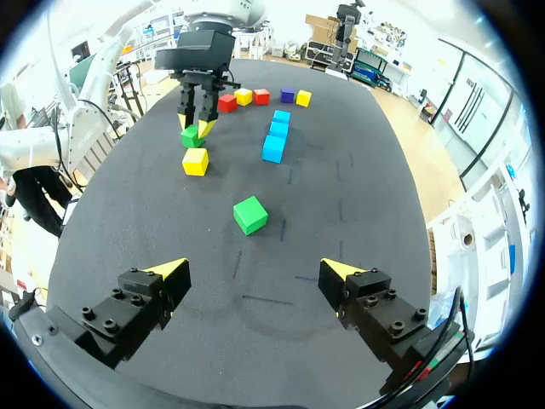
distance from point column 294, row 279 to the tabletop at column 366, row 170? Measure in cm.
~24.4 cm

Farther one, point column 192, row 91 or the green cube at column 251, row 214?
point column 192, row 91

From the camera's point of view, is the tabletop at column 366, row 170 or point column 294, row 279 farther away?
the tabletop at column 366, row 170

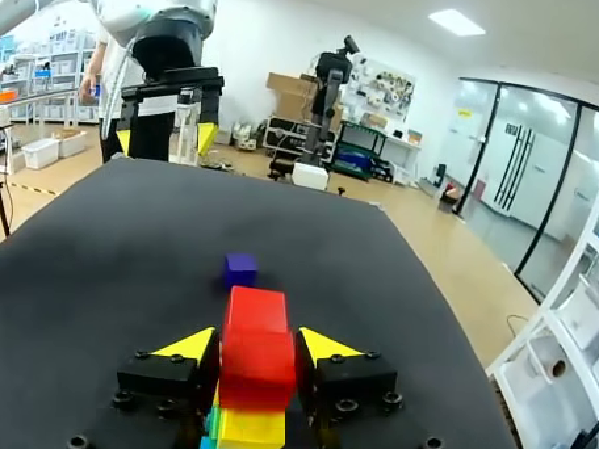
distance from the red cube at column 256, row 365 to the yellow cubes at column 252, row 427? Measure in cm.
~3.9 cm

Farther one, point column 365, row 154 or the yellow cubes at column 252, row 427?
point column 365, row 154

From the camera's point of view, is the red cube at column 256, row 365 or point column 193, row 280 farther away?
point column 193, row 280

